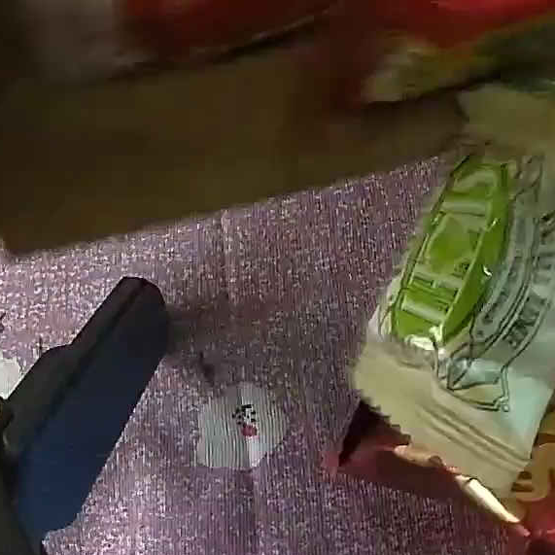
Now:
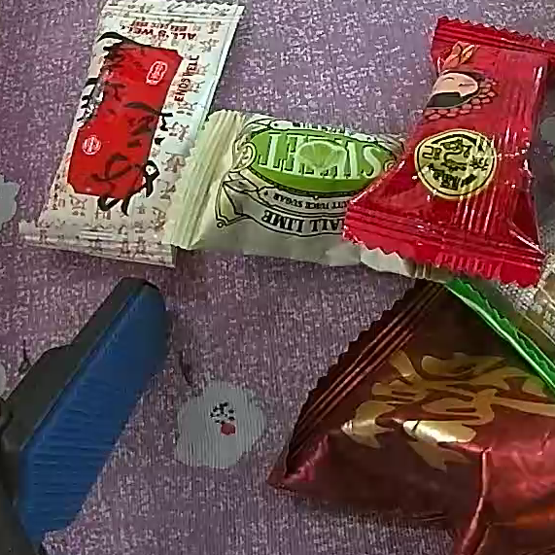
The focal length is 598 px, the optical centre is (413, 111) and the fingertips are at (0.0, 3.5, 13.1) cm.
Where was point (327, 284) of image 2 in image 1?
[352, 286]
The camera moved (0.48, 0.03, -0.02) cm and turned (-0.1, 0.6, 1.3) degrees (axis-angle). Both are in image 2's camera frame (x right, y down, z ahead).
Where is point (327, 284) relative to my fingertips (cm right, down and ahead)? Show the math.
Match in image 1: (352, 286)
Lens distortion: small
With the camera's turn undone = (352, 286) rotated by (0.1, -0.6, -1.3) degrees = (350, 286)
Disparity in x = 350 - 327 = 23 px
Pixels from centre = 350 - 413 = -63 px
Depth = (focal length * move right - pixels from centre * move ahead) / disparity = (598 * 0.48 - (-63) * (-0.02)) / 23 = (287.04 - 1.26) / 23 = 285.78 / 23 = 12.4 cm
Right of the camera: about -1.9 cm
Down from the camera: about 3.7 cm
Offset = (right, down, depth) - fingertips = (-1.9, 3.7, 12.4) - (0.0, 3.5, 13.1) = (-1.9, 0.2, -0.7) cm
Between the fingers? yes
